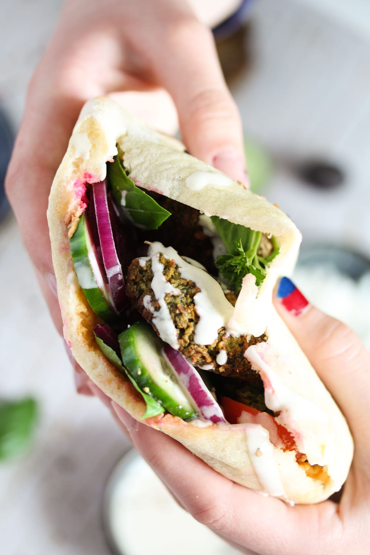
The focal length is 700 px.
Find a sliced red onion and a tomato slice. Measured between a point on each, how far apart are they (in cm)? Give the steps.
Sliced red onion: pixel (109, 247), depth: about 23.5 cm
Tomato slice: pixel (258, 418), depth: about 23.7 cm
Difference across the image: about 7.7 cm
Depth difference = 23.7 - 23.5 = 0.2 cm
Distance = sqrt(difference across the image^2 + depth difference^2) = sqrt(7.7^2 + 0.2^2) = 7.7 cm
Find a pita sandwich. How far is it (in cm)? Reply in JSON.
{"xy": [269, 361], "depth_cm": 23.6}
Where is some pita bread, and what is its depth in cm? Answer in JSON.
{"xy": [281, 345], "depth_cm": 24.7}
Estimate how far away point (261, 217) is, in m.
0.225
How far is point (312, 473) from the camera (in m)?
0.249
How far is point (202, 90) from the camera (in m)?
0.296
